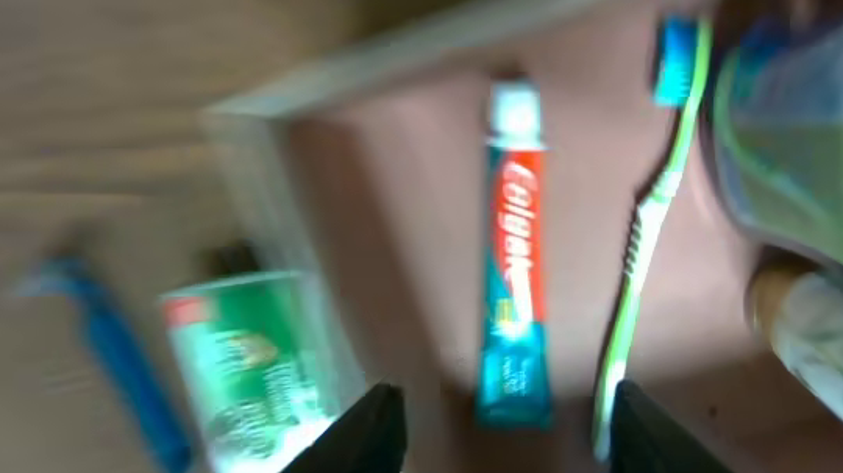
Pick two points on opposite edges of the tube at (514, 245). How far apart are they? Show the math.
Physical size ~ 14.4 cm
Opposite edges: (514, 81), (514, 426)
Size in the image = 426 - 81 = 345 px
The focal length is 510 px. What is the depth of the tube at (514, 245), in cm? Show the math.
Distance = focal length * physical size / size in the image = 510 * 14.4 / 345 = 21.3 cm
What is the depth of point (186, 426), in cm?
24.0
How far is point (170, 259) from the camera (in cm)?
22.5
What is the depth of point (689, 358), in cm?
22.3
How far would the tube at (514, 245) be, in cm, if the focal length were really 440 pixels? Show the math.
Distance = focal length * physical size / size in the image = 440 * 14.4 / 345 = 18.4 cm
